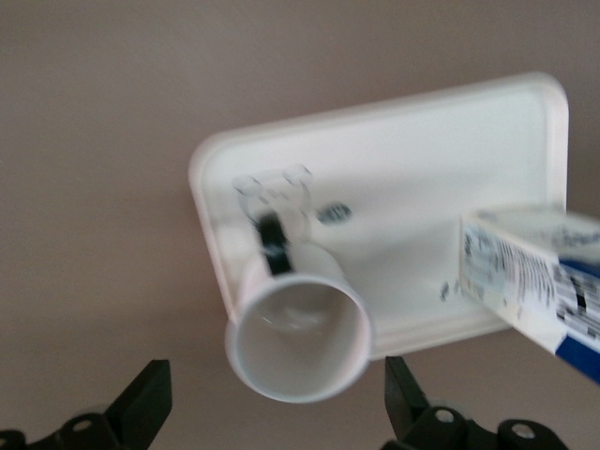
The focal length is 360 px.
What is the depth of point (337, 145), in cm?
29.1
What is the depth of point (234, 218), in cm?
29.7
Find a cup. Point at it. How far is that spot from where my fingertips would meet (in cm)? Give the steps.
Where the fingertips would meet: at (280, 366), depth ≈ 16.4 cm
Cup: at (298, 339), depth ≈ 31.9 cm
Forward = object depth - fingertip depth = 31.9 - 16.4 = 15.5 cm
Right of the fingertips ≈ 0.7 cm
Down from the fingertips ≈ 3.5 cm
Straight-line distance = √(forward² + right² + down²) = √(15.5² + 0.7² + 3.5²) = 15.9 cm
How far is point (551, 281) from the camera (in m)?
0.231
